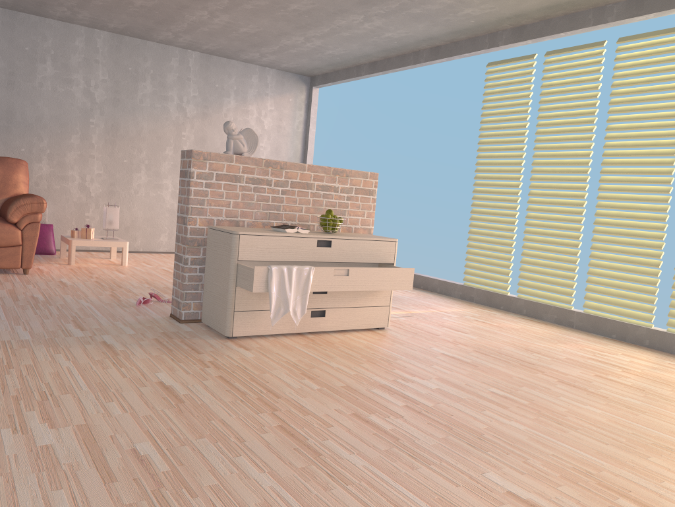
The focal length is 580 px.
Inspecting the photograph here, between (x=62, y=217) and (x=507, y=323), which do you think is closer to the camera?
(x=507, y=323)

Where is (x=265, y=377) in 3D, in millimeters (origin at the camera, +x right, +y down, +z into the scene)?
(-329, 566, 2665)

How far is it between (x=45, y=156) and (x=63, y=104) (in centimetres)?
59

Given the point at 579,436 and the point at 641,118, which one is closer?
the point at 579,436

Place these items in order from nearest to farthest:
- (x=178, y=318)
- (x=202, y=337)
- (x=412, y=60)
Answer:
(x=202, y=337), (x=178, y=318), (x=412, y=60)

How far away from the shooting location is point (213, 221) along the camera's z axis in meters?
3.62

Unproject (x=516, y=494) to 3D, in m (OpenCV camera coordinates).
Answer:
(0.54, 0.73, 1.76)

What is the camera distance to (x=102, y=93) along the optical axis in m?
6.56

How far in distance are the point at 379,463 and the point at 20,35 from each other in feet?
20.2

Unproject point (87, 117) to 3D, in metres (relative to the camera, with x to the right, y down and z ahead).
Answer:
(-2.78, -1.52, 6.51)

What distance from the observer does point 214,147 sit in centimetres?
736

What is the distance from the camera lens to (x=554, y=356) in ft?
11.7

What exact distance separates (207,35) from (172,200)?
6.56 feet

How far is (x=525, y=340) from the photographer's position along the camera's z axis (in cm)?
398

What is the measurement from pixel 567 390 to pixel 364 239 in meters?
1.48

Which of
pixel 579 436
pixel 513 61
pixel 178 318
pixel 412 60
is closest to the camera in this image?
pixel 579 436

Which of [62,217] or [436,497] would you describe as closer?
[436,497]

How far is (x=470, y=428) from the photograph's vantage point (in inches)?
89.1

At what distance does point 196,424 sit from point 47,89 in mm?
5470

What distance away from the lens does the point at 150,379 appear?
250 centimetres

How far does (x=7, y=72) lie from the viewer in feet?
19.8

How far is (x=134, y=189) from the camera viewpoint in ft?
22.6

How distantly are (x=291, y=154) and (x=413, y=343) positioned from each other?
491 centimetres
